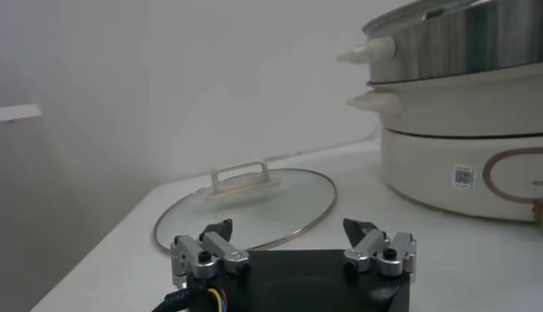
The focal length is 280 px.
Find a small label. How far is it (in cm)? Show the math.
Position in the image: (462, 170)
Edges: (462, 188), (465, 165)
Size in the image = √((465 − 462)² + (188 − 165)²) = 23 px
Physical size ≈ 2.3 cm
Depth = focal length × physical size ÷ size in the image = 280 × 2.3 ÷ 23 = 28.0 cm
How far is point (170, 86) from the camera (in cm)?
61.2
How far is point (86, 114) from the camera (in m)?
0.62
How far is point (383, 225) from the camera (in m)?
0.31
